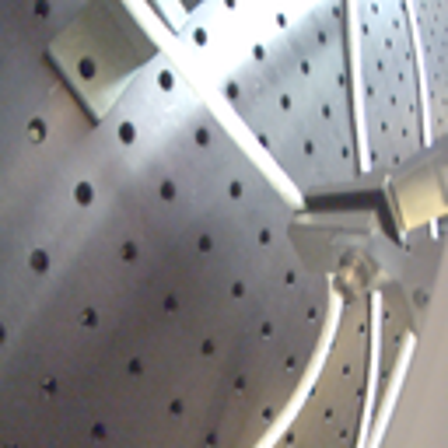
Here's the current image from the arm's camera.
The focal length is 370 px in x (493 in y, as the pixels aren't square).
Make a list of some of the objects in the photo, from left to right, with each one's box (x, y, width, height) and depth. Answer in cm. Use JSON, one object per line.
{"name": "perforated metal panel", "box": [0, 0, 420, 448], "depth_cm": 14.8}
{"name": "metal bracket", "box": [49, 0, 140, 122], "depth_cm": 12.8}
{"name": "white metal rod", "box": [122, 0, 182, 210], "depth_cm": 11.7}
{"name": "white metal rod", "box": [346, 0, 25, 172], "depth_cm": 22.5}
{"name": "white metal rod", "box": [368, 332, 48, 116], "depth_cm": 26.8}

